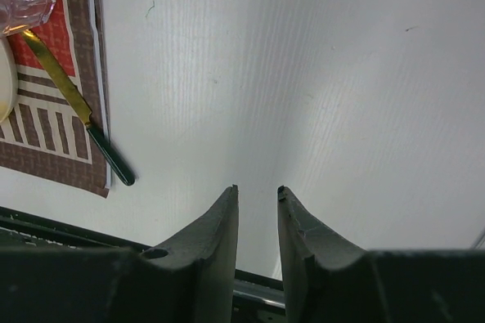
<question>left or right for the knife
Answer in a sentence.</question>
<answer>To line up with the knife, the gripper must shift left.</answer>
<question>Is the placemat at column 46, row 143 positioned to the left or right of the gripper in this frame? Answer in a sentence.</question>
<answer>The placemat lies to the gripper's left.</answer>
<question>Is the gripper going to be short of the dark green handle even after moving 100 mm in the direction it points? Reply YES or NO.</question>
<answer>YES.</answer>
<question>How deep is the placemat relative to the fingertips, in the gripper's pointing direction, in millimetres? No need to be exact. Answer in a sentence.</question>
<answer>For the fingertips to be even with the placemat, the arm must advance 169 mm.</answer>
